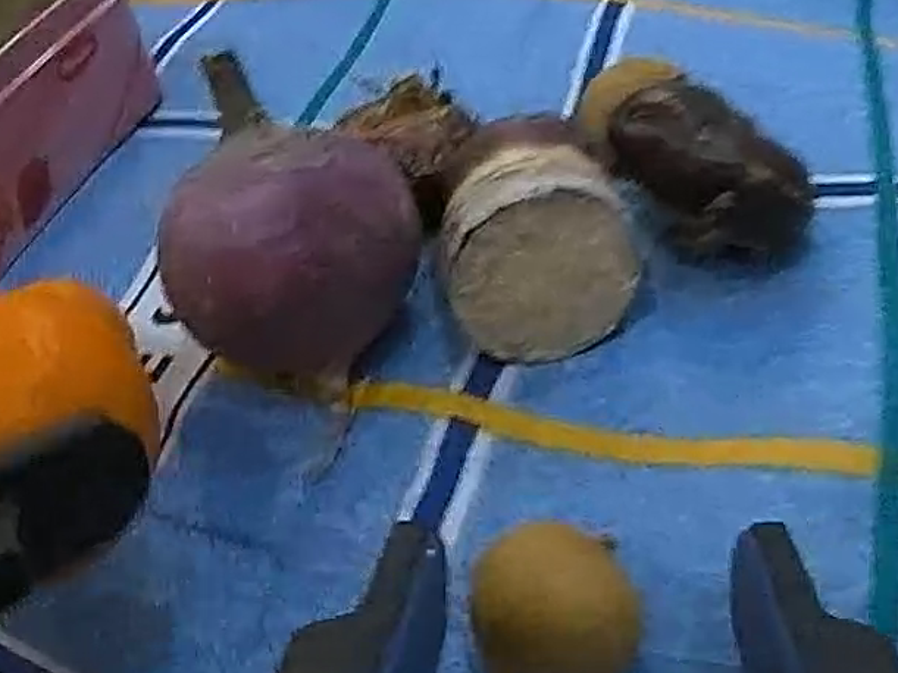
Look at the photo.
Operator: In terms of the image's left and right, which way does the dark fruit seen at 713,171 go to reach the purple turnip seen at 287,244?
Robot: Left.
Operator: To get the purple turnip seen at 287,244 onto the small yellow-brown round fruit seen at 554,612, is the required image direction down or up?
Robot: Down.
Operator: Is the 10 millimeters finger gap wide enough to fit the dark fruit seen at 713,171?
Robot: No.
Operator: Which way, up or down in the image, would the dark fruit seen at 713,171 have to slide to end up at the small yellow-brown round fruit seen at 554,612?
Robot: Down.
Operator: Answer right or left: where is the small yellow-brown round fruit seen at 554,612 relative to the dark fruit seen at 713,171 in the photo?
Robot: Left.
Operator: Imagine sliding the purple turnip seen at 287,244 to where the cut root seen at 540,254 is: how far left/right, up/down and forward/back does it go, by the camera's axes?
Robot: 43 millimeters to the right, then 1 millimeter down, then 12 millimeters forward.
